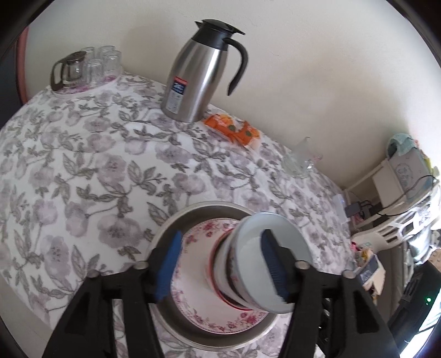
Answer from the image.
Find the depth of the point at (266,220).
Approx. 184 mm.
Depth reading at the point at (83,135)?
Approx. 267 mm.
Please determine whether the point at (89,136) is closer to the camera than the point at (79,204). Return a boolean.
False
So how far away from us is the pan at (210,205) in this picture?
Approx. 260 mm.
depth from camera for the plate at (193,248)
Approx. 235 mm.
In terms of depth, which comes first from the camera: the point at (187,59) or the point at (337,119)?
The point at (187,59).
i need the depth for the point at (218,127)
Approx. 412 mm.
